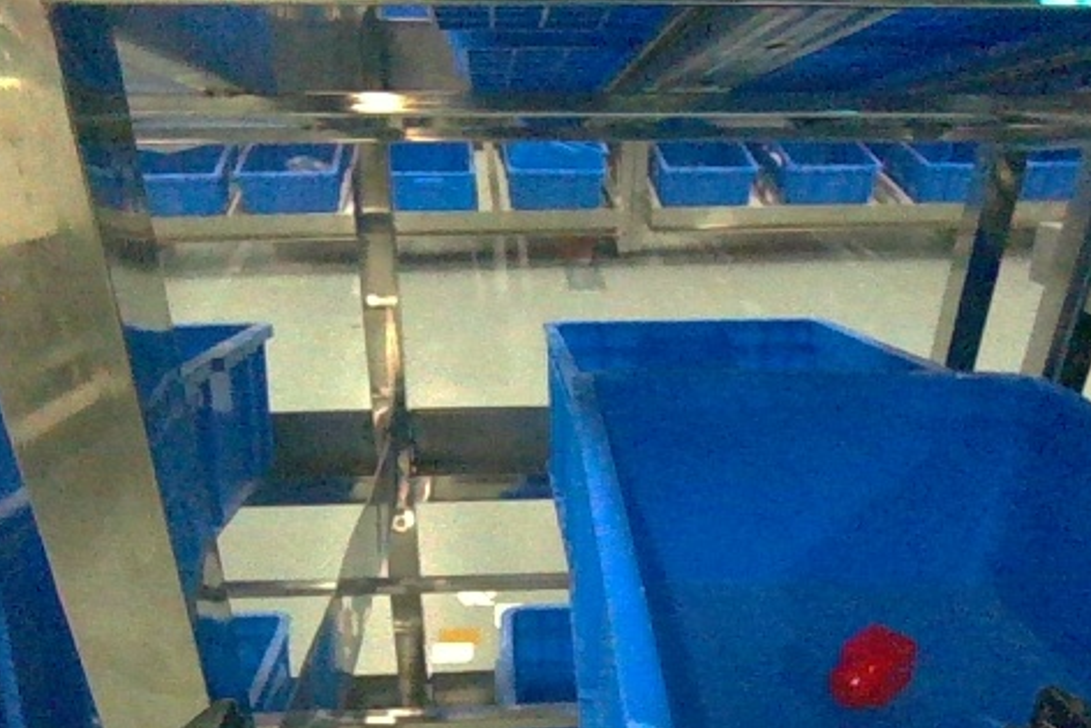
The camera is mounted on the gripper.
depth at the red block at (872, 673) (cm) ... 56
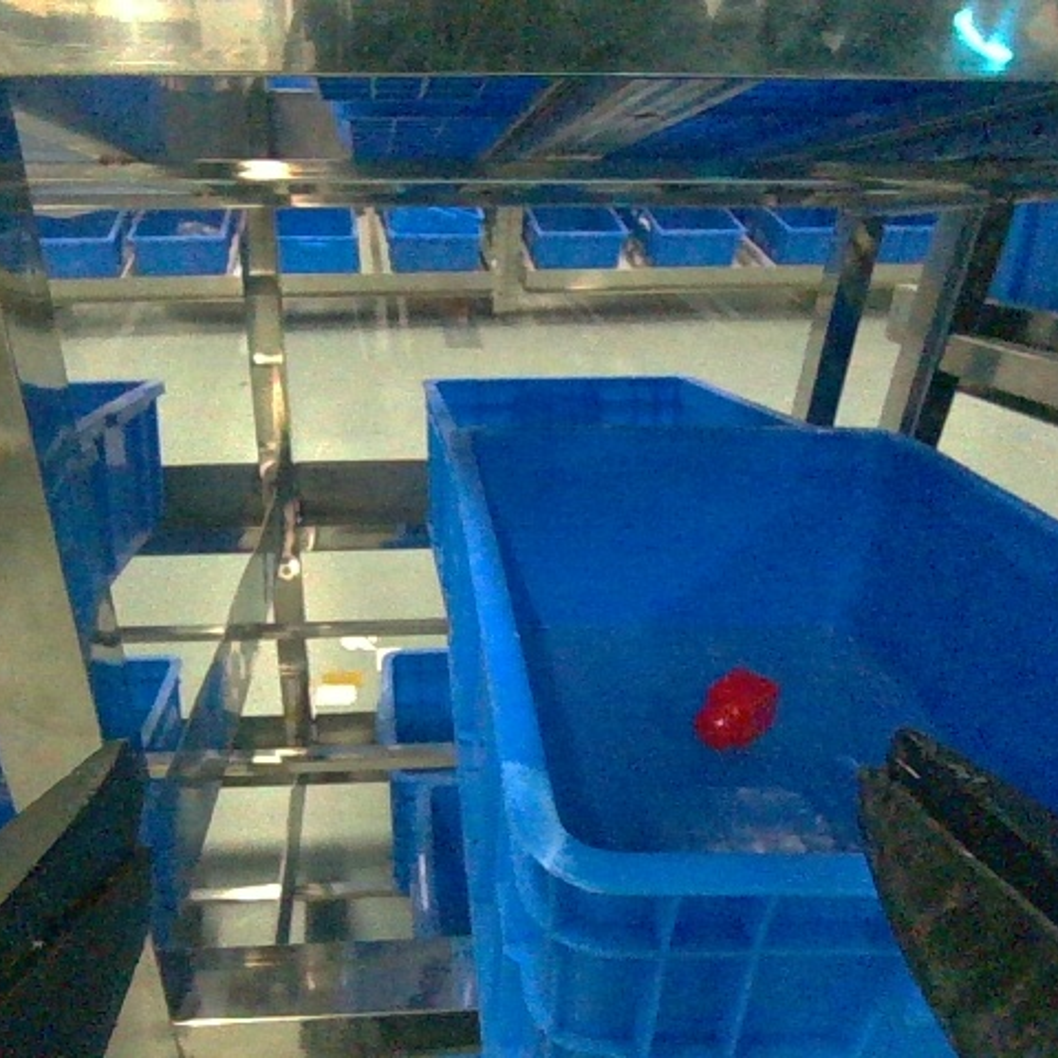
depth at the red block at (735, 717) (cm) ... 56
